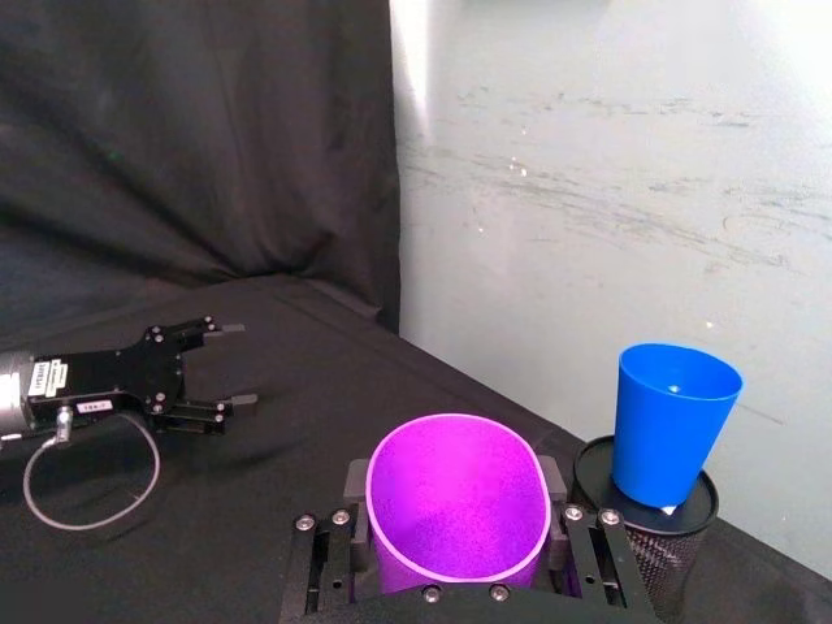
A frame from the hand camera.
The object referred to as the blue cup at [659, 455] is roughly 0.095 meters long.
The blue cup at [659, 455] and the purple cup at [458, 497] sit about 0.165 meters from each other.
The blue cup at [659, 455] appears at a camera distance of 0.280 meters.
